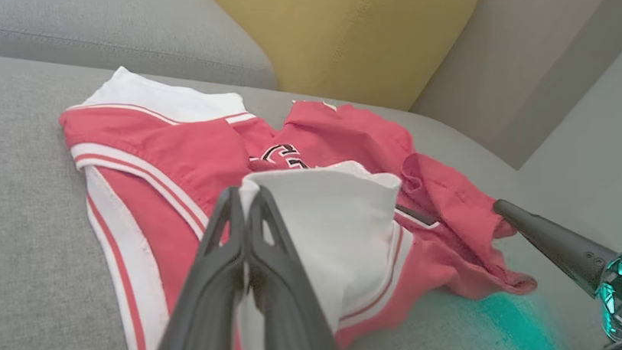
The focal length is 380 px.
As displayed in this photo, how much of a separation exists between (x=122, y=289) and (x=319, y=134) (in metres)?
0.219

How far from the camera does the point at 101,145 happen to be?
0.648ft

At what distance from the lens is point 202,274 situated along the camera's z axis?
0.071 metres

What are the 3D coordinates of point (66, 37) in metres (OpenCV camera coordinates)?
(-0.322, -0.183, 0.441)

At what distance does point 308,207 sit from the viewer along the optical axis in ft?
0.426

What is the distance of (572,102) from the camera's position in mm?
889

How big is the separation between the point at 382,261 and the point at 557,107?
0.859 meters

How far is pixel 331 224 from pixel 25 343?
5.17 inches

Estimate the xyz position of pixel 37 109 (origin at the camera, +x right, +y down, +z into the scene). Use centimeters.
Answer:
(-19.8, -4.8, 24.0)

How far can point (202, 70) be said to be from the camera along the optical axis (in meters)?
0.579

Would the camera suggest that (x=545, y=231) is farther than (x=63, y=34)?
No

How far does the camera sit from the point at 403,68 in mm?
770

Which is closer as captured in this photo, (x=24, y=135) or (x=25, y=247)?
(x=25, y=247)

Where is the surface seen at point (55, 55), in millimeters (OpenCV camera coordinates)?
(-333, -158, 435)

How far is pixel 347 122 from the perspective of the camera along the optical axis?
35.7 cm

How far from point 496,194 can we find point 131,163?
443mm

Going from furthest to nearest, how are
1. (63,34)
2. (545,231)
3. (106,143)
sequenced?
(63,34)
(545,231)
(106,143)

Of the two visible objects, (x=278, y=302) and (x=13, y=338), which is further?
(x=13, y=338)

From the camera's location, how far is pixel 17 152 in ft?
0.656

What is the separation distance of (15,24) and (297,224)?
501mm

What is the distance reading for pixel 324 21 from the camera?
2.205 ft

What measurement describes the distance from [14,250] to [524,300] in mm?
366

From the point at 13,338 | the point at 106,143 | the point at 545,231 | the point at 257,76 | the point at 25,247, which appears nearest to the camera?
the point at 13,338
